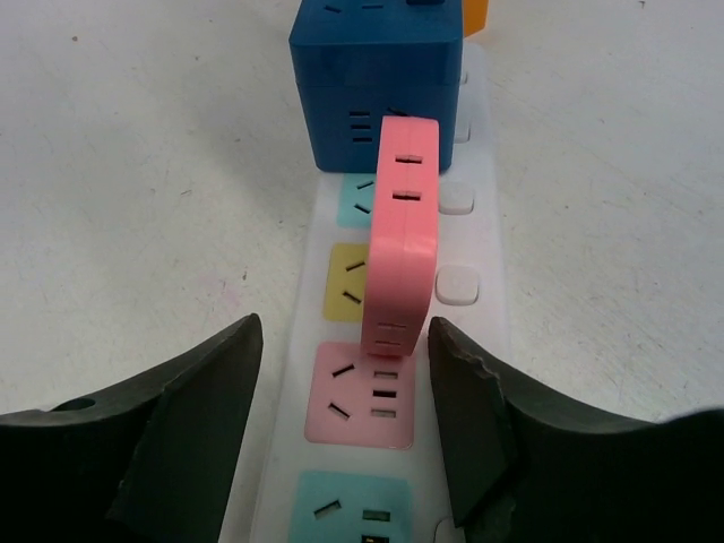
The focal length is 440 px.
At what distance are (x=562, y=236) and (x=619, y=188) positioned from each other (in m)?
0.045

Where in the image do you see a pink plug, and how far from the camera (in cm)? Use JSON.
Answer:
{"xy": [406, 226], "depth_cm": 10.7}

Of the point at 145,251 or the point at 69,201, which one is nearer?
the point at 145,251

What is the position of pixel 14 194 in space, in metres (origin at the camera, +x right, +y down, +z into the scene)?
(-0.193, -0.047, 0.242)

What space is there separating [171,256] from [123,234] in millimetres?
32

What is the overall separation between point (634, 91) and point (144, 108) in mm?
295

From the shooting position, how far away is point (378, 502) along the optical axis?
5.01 inches

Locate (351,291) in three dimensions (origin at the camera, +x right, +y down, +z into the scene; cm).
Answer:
(-0.4, 0.5, 16.4)

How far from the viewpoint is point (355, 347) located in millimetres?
152

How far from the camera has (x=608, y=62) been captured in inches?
10.61

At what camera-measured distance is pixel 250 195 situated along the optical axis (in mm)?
231

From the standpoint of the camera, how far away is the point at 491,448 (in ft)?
0.266

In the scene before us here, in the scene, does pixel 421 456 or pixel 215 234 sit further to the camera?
pixel 215 234

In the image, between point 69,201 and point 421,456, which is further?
point 69,201

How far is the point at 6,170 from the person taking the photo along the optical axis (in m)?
0.253

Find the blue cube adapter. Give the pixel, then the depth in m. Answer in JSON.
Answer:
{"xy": [379, 51], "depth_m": 0.146}

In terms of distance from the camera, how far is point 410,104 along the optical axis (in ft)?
0.532

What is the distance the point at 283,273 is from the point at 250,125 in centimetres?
10.7

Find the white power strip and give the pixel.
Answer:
(481, 341)

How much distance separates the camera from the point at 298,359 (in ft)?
0.502
